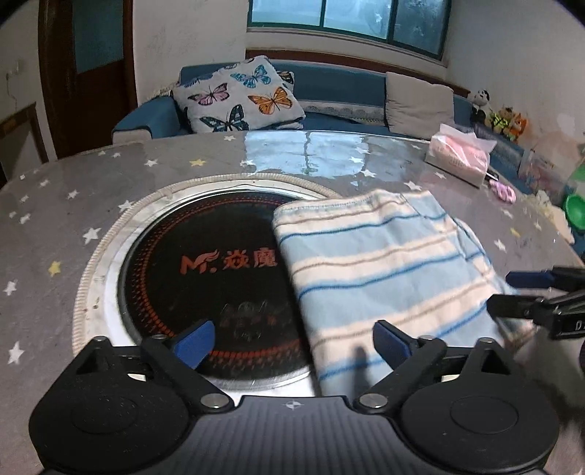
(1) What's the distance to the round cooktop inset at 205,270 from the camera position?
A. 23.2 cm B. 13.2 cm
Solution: A.
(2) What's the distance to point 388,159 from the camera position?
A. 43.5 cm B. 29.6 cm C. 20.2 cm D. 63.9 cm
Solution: A.
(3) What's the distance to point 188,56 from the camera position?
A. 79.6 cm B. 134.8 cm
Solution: B.
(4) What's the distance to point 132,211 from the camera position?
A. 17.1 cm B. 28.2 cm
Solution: B.
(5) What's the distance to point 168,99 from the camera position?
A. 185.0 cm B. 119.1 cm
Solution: B.
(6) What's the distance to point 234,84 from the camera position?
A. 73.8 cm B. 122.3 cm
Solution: B.
